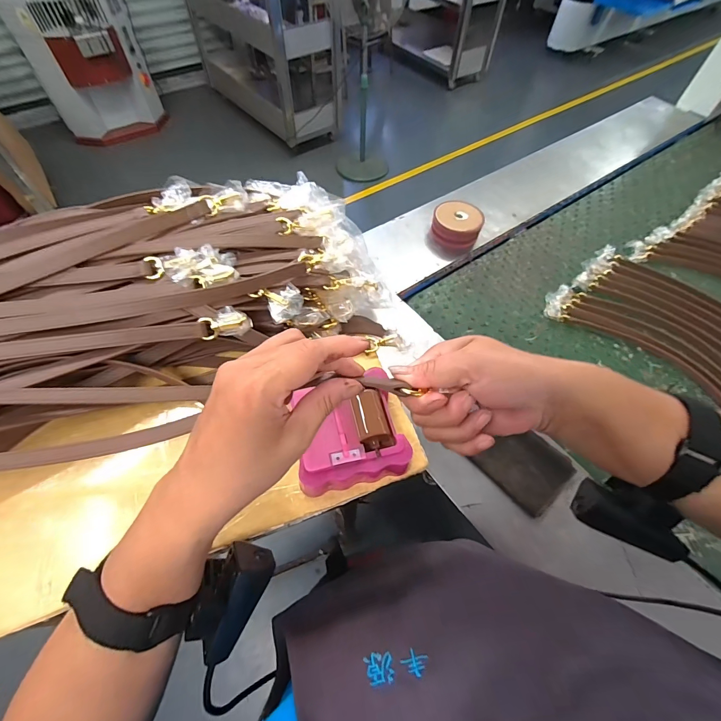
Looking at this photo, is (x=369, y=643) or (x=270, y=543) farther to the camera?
(x=270, y=543)

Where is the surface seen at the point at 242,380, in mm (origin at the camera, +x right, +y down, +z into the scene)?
(-63, 11, 184)

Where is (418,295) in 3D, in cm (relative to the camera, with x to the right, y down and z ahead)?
(13.3, -14.9, 79.7)

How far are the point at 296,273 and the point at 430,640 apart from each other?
332 millimetres

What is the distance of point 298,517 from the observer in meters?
0.321

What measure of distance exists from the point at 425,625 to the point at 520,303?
718 millimetres

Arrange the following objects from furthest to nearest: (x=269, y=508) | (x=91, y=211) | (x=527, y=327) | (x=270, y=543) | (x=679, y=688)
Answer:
(x=270, y=543)
(x=527, y=327)
(x=91, y=211)
(x=269, y=508)
(x=679, y=688)

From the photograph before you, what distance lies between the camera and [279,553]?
115.4 cm

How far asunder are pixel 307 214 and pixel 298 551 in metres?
1.140

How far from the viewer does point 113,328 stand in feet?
1.110

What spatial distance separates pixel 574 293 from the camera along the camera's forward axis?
31.21 inches

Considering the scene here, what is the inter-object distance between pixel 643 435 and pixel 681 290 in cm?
84.3

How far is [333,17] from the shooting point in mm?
2056

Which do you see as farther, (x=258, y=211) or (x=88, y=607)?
(x=258, y=211)

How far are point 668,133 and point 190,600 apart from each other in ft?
5.904

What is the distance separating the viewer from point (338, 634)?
235mm

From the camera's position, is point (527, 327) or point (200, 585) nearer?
point (200, 585)

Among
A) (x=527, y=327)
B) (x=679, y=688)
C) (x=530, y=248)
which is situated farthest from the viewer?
(x=530, y=248)

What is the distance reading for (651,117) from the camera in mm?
1212

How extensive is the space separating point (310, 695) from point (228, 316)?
0.296 meters

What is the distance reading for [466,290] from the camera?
0.808m

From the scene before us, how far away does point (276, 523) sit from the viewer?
31.6 cm

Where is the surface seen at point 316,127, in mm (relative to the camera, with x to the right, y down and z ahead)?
(-310, -1652, 2437)
